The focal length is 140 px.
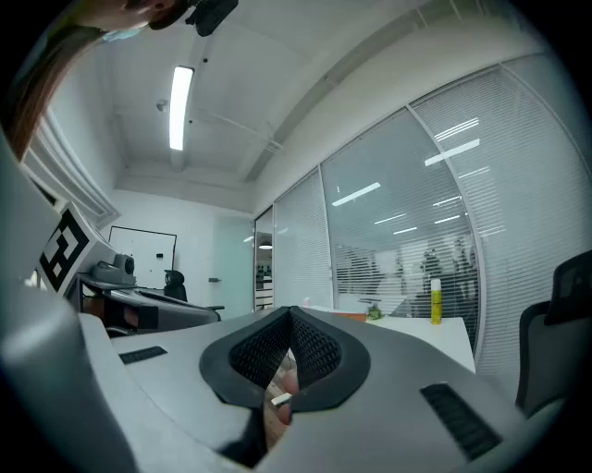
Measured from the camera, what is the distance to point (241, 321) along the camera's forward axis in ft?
0.26

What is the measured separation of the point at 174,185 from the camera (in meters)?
2.14

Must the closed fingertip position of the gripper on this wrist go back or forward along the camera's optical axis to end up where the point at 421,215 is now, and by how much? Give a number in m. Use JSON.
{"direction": "forward", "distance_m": 0.604}

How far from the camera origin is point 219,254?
2.38 m

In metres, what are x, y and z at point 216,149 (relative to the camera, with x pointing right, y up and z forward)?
(-1.496, 1.678, 2.228)

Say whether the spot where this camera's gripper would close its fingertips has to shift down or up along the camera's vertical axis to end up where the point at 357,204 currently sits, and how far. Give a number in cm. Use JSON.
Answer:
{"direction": "up", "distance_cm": 32.3}

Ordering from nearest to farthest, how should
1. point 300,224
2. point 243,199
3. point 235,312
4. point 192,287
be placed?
1. point 300,224
2. point 192,287
3. point 235,312
4. point 243,199

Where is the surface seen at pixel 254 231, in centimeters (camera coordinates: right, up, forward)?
(-83.7, 10.1, 285.9)

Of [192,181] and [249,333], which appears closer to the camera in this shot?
[249,333]

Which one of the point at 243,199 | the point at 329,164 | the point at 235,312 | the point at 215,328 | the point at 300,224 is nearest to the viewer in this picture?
the point at 215,328

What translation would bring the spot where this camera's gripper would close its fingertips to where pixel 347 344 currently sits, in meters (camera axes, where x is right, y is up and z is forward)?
(0.033, -0.001, -0.049)

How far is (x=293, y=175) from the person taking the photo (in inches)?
75.25

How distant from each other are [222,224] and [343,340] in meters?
2.86

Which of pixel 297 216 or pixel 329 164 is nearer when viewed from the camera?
pixel 329 164

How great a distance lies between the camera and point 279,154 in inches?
92.80

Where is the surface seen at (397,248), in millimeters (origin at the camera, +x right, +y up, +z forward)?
(696, -80, 823)

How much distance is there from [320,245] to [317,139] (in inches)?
53.74

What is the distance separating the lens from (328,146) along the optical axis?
4.709ft

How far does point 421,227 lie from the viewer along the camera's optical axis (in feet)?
2.32

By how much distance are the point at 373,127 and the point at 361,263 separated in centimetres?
124.9

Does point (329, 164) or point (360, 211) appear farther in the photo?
point (329, 164)

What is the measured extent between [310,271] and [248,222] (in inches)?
75.19

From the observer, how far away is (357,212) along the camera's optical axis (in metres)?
1.11

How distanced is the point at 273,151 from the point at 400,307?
8.901 feet

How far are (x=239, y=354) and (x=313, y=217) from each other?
59.66 inches

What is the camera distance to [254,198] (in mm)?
2978

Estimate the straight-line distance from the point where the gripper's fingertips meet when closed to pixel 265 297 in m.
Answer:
2.85
